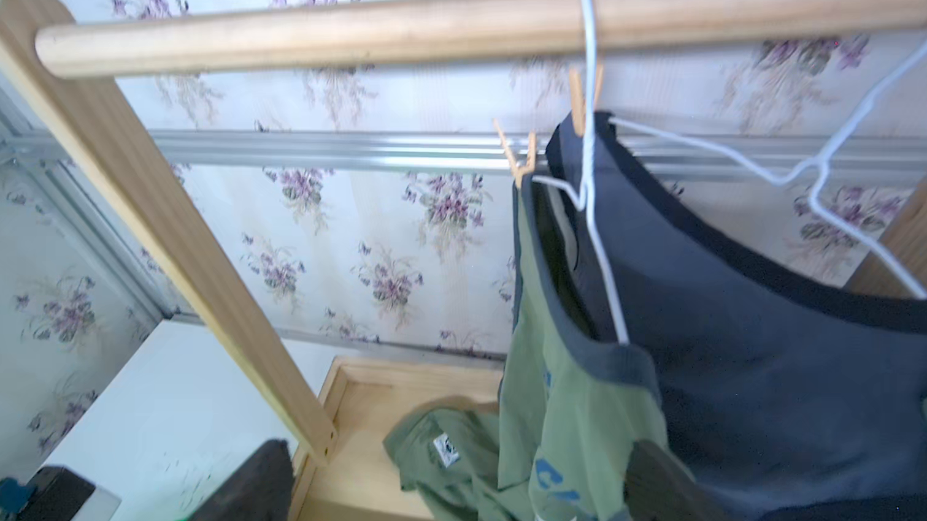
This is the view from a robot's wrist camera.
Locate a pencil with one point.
I can't spot any pencil.
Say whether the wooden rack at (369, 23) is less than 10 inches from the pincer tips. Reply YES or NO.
YES
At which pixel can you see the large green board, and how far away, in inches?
No large green board in view, so I can't say.
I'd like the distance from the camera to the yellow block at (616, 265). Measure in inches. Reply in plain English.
I can't tell, because I don't see any yellow block.
